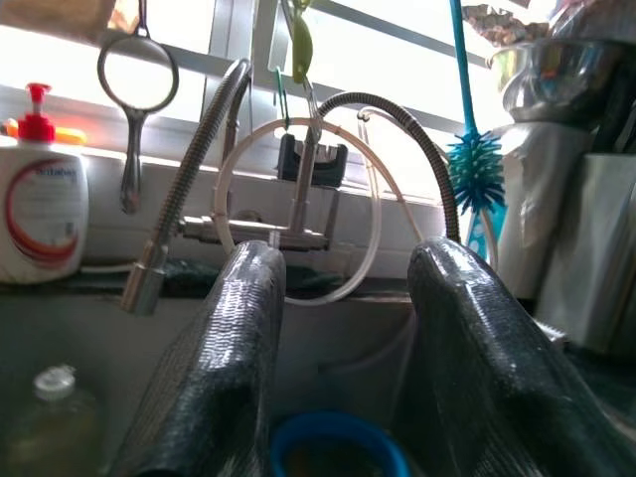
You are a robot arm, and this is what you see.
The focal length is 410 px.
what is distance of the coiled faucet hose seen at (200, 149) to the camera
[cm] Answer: About 29.5 cm.
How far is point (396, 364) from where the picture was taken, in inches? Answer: Looks like 22.6 in.
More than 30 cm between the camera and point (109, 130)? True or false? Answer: True
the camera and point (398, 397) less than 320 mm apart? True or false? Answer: False
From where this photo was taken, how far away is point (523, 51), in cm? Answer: It's about 48.2 cm away.
